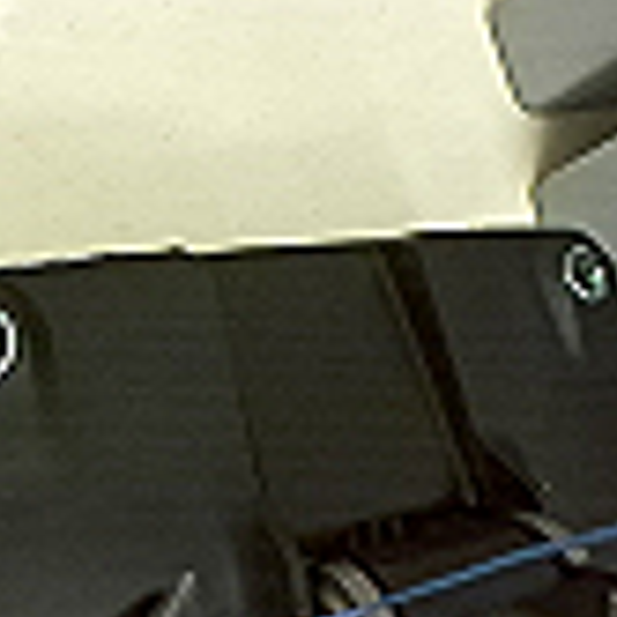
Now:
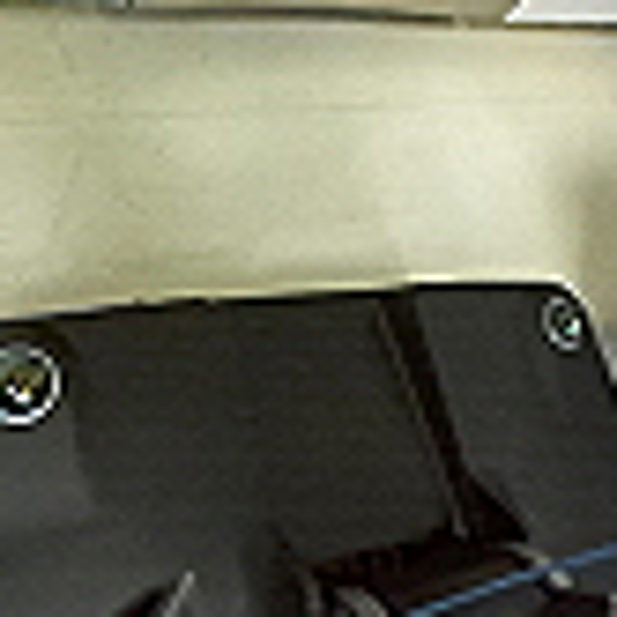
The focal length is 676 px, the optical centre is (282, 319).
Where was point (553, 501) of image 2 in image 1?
[572, 468]
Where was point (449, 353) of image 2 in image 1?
[458, 306]
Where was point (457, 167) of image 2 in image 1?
[473, 109]
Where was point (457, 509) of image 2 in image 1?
[464, 475]
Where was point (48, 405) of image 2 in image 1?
[3, 366]
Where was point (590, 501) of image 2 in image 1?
[614, 467]
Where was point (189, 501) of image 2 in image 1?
[164, 472]
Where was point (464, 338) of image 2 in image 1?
[475, 290]
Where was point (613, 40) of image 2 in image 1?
out of view
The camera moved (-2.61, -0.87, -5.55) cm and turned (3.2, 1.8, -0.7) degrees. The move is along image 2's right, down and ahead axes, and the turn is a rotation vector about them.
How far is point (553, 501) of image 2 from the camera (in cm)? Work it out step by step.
In image 1: (572, 468)
Lens distortion: small
With the camera's turn undone = (572, 468) rotated by (-3.2, -1.8, 0.7) degrees = (549, 509)
Shift in y = 509 - 501 = 8 px, too small to triangulate
Estimated depth ≈ 63.1 cm
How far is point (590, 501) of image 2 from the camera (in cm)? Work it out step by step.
In image 1: (614, 467)
Lens distortion: small
With the camera's turn undone = (614, 467) rotated by (-3.2, -1.8, 0.7) degrees = (590, 509)
Shift in y = 509 - 501 = 8 px, too small to triangulate
Estimated depth ≈ 65.1 cm
